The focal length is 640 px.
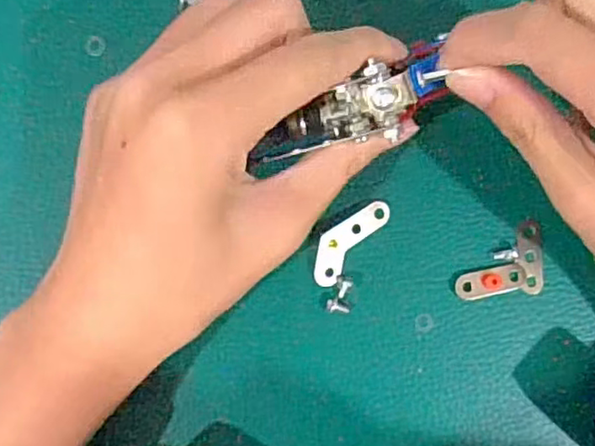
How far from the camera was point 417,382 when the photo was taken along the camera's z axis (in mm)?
255

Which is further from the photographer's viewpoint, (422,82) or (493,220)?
(493,220)

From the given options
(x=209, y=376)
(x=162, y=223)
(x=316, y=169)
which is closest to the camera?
(x=162, y=223)

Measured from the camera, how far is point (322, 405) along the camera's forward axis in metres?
0.25

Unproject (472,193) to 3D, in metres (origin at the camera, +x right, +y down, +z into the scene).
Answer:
(0.070, -0.012, 0.251)

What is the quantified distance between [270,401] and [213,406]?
2.2 cm

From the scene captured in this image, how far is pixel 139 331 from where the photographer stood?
18.7cm

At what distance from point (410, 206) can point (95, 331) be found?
0.410 ft

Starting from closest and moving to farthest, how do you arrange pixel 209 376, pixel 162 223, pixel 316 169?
pixel 162 223
pixel 316 169
pixel 209 376

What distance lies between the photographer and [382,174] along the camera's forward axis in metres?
0.25

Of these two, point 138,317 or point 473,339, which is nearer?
point 138,317

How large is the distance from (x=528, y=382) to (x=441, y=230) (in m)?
0.07

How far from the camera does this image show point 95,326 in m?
0.19

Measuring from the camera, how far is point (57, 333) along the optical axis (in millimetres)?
195

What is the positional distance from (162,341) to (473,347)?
125mm

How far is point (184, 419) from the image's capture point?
243 mm

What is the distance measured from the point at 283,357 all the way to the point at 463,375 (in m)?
0.07

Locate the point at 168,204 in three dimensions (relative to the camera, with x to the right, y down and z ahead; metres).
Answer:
(-0.033, -0.005, 0.171)

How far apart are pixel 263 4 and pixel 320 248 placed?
0.10 m

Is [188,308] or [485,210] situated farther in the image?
[485,210]

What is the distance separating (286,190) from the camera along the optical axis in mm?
193

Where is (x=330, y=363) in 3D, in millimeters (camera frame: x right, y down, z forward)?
(13, 55, 253)

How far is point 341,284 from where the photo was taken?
245mm
